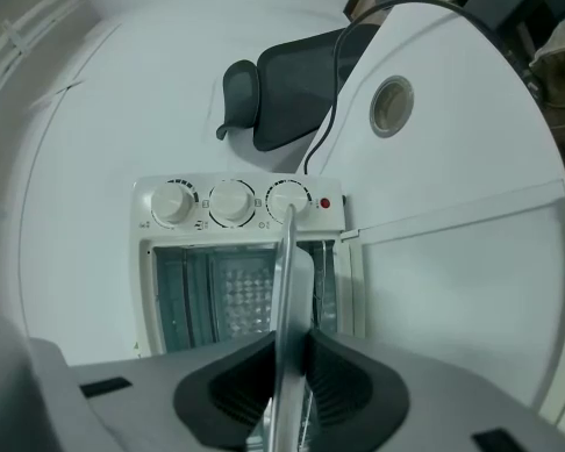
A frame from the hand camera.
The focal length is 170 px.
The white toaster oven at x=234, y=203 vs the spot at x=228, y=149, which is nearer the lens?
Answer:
The white toaster oven at x=234, y=203 is the nearer one.
